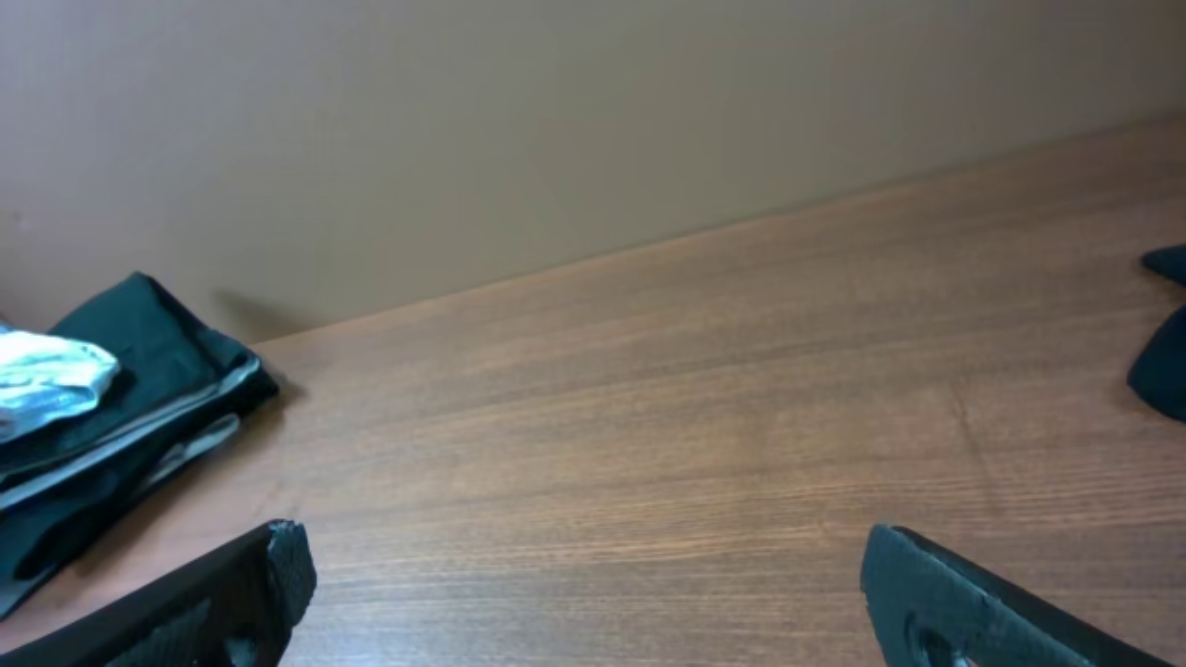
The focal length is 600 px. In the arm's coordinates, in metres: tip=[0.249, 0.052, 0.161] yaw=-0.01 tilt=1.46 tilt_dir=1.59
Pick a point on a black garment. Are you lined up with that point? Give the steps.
Black garment: at (1159, 369)
Going straight down, the gripper lands: below the picture
Error right in the picture: about 0.236 m
Error up in the picture: about 0.178 m
Picture right, in the arm's axes = (cos(yaw), sin(yaw)) = (cos(-0.01), sin(-0.01)) = (1.000, -0.010)
Picture up, in the arm's axes = (-sin(yaw), cos(yaw)) = (0.010, 1.000)
Move = error right * picture right + error up * picture up = 0.236 * (1.000, -0.010) + 0.178 * (0.010, 1.000) = (0.238, 0.176) m
New position = tip + move = (0.249, 0.052) + (0.238, 0.176) = (0.487, 0.228) m
Length of the move = sqrt(0.238^2 + 0.176^2) = 0.296 m
Lined up (within 0.02 m)? 0.296 >= 0.02, so no
